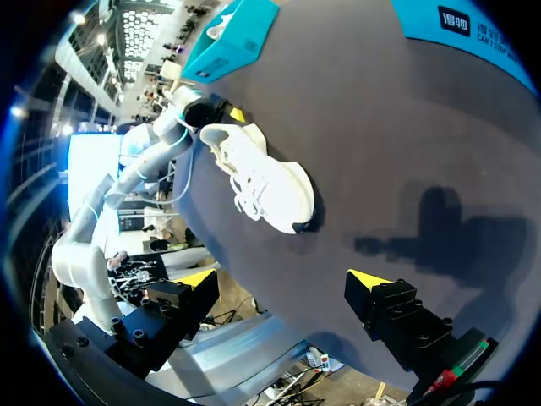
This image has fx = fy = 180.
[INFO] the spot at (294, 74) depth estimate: 30.9 centimeters
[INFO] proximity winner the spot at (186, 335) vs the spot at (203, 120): the spot at (186, 335)
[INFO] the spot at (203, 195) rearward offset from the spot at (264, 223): 20.3 centimeters
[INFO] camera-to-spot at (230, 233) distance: 47.2 centimeters
